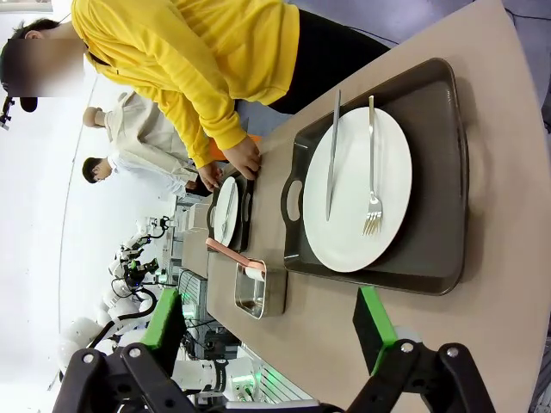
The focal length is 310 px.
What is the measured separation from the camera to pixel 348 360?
445 millimetres

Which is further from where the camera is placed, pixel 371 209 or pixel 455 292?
pixel 371 209

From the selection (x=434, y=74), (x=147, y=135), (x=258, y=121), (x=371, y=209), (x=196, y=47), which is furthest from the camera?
(x=258, y=121)

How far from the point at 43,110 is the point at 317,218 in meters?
5.196

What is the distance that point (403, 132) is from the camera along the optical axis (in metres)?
0.388

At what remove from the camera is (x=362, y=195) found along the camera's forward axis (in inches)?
18.23

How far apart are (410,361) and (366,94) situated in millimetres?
454

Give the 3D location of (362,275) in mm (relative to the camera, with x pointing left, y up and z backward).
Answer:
(-125, -93, -444)

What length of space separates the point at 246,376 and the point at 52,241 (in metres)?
4.273

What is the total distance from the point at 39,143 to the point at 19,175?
1.919 feet

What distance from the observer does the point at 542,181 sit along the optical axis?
0.228 meters

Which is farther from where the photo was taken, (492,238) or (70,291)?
(70,291)

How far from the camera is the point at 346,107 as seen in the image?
1.675 feet

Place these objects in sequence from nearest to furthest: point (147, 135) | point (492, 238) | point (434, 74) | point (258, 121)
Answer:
point (492, 238) < point (434, 74) < point (147, 135) < point (258, 121)

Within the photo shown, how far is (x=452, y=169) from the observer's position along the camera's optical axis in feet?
1.098

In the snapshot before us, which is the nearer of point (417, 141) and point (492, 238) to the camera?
point (492, 238)

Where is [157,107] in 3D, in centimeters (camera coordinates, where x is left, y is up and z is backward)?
(77.9, 67.9, -186.1)

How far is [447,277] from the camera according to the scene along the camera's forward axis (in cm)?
32.0

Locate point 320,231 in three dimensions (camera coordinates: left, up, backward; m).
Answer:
(-0.076, -0.032, -0.540)

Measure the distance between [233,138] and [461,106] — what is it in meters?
0.569

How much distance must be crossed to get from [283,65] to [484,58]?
54.8 centimetres

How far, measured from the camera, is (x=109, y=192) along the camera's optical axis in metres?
4.226

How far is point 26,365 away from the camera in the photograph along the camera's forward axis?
11.142 ft
